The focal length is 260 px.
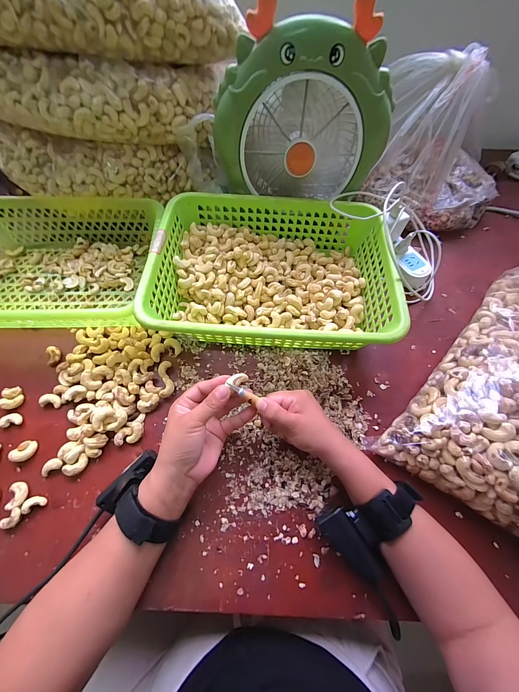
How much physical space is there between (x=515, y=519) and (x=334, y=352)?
0.27 metres

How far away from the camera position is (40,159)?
0.44 metres

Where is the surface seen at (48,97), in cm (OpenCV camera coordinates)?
(-28.6, -33.6, 35.3)

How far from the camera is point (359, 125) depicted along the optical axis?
37.9 centimetres

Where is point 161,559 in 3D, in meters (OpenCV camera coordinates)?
(-0.107, 0.232, 0.284)

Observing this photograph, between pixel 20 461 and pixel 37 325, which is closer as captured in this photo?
pixel 20 461

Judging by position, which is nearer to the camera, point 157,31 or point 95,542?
point 95,542

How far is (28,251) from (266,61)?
0.50 meters

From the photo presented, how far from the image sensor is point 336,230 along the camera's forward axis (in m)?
0.47

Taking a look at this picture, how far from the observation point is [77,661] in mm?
215

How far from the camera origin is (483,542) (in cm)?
30.3

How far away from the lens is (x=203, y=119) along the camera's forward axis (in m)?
0.41

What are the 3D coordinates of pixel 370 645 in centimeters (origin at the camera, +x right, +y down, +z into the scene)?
(13.1, 35.5, 30.9)

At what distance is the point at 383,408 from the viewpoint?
14.56 inches

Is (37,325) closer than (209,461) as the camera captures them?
No

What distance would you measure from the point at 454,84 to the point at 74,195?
2.166 feet

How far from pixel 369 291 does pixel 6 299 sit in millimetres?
593

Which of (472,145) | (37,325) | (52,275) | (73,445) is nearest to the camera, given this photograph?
(73,445)

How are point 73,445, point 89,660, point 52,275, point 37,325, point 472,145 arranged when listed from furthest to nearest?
point 472,145 > point 52,275 > point 37,325 > point 73,445 > point 89,660

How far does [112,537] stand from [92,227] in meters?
0.48

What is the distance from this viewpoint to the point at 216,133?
0.39 m

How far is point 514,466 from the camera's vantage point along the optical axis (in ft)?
0.86

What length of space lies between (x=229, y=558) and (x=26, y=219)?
610 millimetres
